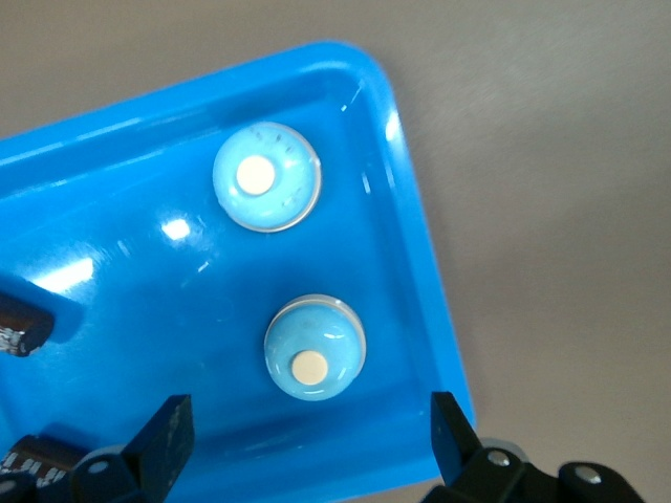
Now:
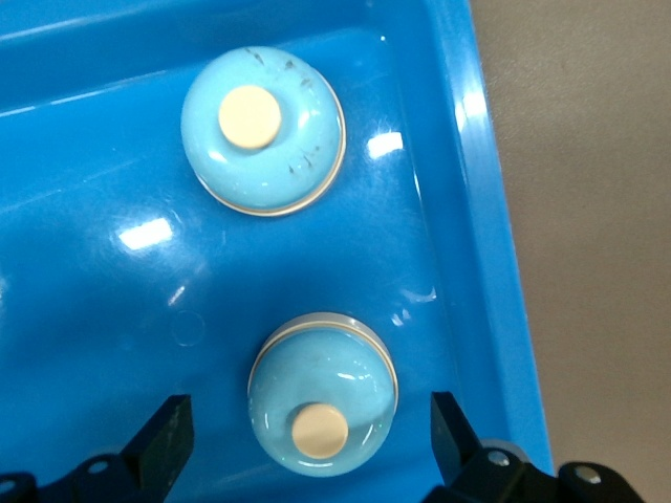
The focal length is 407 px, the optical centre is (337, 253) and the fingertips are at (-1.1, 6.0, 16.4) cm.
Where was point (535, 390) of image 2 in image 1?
[452, 337]
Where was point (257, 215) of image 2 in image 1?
[264, 231]
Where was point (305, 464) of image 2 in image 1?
[304, 392]
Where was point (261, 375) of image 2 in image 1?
[272, 336]
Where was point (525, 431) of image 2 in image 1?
[447, 365]
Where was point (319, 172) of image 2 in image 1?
[302, 203]
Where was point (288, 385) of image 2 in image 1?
[289, 341]
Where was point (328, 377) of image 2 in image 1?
[314, 334]
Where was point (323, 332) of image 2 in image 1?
[311, 307]
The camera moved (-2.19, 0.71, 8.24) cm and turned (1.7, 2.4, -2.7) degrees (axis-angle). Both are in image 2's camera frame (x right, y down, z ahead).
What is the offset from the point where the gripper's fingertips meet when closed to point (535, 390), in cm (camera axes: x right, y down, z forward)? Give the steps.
Same point in image 1: (452, 337)
Lens distortion: small
With the camera's turn undone = (452, 337) rotated by (-1.7, -2.4, 2.7) degrees = (430, 354)
Disparity in x = 430 - 535 = -105 px
Pixels from centre = 430 - 337 = 93 px
Depth = (focal length * move right - pixels from centre * move ahead) / disparity = (407 * (-2.19) - 93 * 8.24) / (-105) = (-891.33 - 766.32) / (-105) = -1657.65 / (-105) = 15.8 cm
Right of the camera = (x - centre x) * depth / focal length = (535 - 337) * 15.8 / 407 = 7.7 cm
Down from the camera = (y - centre y) * depth / focal length = (390 - 253) * 15.8 / 407 = 5.3 cm
Offset = (right, down, depth) - fingertips = (7.7, 5.3, 15.8) - (-1.1, 6.0, 16.4) = (8.8, -0.7, -0.6) cm
Is that point where the fingertips would close? no
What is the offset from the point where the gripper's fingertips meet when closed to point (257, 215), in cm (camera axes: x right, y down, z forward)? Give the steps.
Same point in image 1: (264, 231)
Lens distortion: small
With the camera's turn undone = (264, 231) rotated by (-1.7, -2.4, 2.7) degrees = (247, 239)
Disparity in y = 239 - 215 = 24 px
Pixels from centre = 239 - 253 = -14 px
Depth = (focal length * move down - pixels from centre * move ahead) / disparity = (407 * 0.71 - (-14) * 8.24) / 24 = (288.97 - (-115.36)) / 24 = 404.33 / 24 = 16.8 cm
Right of the camera = (x - centre x) * depth / focal length = (257 - 337) * 16.8 / 407 = -3.3 cm
Down from the camera = (y - centre y) * depth / focal length = (215 - 253) * 16.8 / 407 = -1.6 cm
Offset = (right, down, depth) - fingertips = (-3.3, -1.6, 16.8) - (-1.1, 6.0, 16.4) = (-2.2, -7.6, 0.4) cm
Is that point where the fingertips would close? no
